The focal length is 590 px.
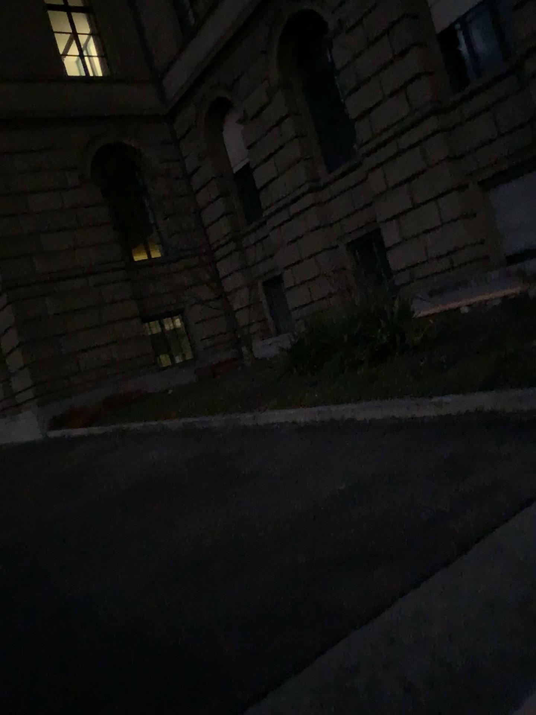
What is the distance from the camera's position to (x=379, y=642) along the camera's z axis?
165cm

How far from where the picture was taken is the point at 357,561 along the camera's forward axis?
7.29 feet

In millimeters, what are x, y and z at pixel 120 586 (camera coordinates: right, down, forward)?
(-669, 1081, 2701)

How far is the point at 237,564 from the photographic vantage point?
2.56 m

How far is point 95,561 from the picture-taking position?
3.20m

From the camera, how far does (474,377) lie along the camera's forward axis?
14.5 ft

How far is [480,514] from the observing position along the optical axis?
7.59ft

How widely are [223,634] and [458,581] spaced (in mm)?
780

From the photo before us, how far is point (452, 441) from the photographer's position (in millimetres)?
3508

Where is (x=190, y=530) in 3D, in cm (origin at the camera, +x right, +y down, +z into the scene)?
(-42, 100, 326)

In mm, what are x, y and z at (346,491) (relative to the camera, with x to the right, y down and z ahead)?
(422, 752, 3139)

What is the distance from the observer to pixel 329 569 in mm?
2223

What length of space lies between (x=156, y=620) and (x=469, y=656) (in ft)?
3.98

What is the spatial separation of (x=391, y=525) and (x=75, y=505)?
10.3 ft

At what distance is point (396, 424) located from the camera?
4430mm
